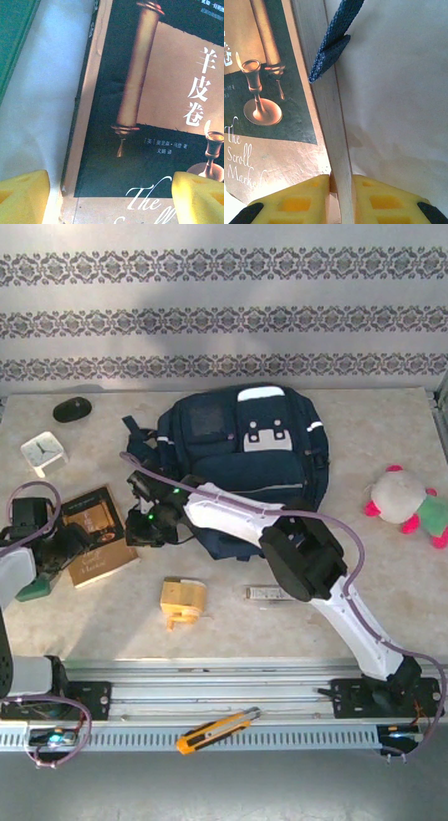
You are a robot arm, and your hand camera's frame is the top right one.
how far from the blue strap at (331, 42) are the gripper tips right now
67 mm
